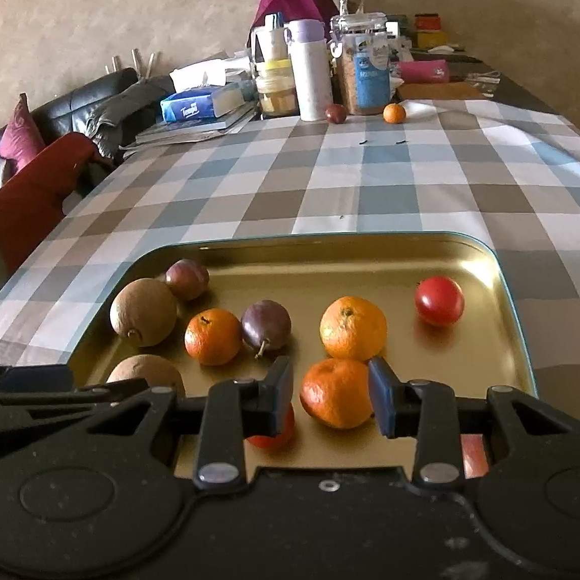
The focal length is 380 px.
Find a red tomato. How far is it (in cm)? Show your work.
Location: (438, 298)
Opposite edges: (439, 276), (439, 326)
Size in the image = 326 − 276 = 50 px
Actual size ≈ 3.5 cm
Depth = focal length × actual size / size in the image = 380 × 3.5 / 50 = 26.6 cm
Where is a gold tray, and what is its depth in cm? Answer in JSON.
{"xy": [303, 273], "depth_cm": 32.2}
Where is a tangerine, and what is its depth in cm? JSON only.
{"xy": [334, 394], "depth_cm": 19.4}
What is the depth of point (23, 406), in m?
0.091
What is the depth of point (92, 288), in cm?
35.3
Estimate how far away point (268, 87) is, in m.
0.683
